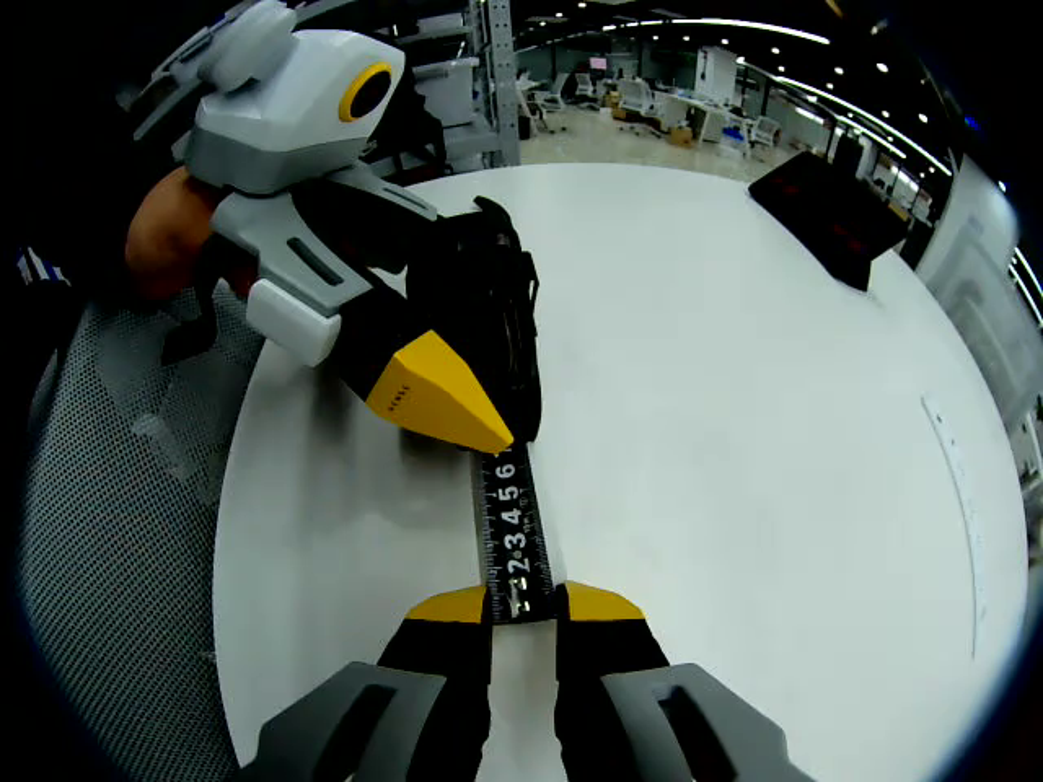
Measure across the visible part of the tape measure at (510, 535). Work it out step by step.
True size ≈ 2.2 cm
Endpoints: (482, 541), (541, 529)
Apparent size = √((541 − 482)² + (541 − 529)²) = 60 px
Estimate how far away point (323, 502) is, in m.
0.14
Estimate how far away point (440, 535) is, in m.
0.14
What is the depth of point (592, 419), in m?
0.16
